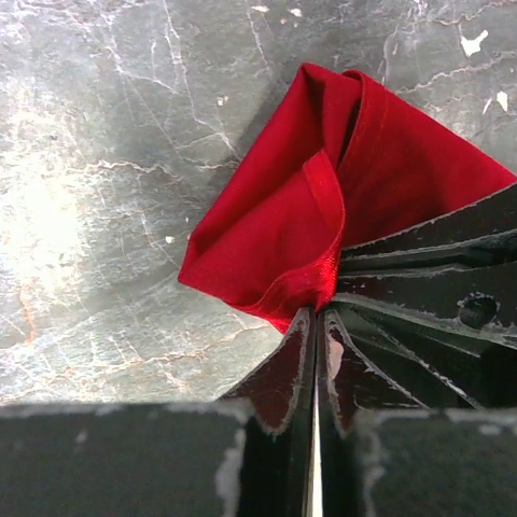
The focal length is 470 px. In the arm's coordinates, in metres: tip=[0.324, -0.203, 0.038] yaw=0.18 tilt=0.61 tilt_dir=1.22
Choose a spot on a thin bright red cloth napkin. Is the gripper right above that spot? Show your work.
Thin bright red cloth napkin: at (354, 169)
Going straight down, the gripper lands at: (291, 284)
Error right in the image: about 0.019 m
Error up in the image: about 0.043 m
Image right, in the arm's axes = (cos(yaw), sin(yaw)) = (cos(0.18), sin(0.18)) = (0.984, 0.179)
Image up, in the arm's axes = (-sin(yaw), cos(yaw)) = (-0.179, 0.984)
Move = error right * image right + error up * image up = 0.019 * (0.984, 0.179) + 0.043 * (-0.179, 0.984) = (0.011, 0.046) m
New position = tip + move = (0.324, -0.203) + (0.011, 0.046) = (0.335, -0.157) m
Length of the move = sqrt(0.011^2 + 0.046^2) = 0.047 m
Lined up (within 0.02 m)? 0.047 >= 0.02, so no
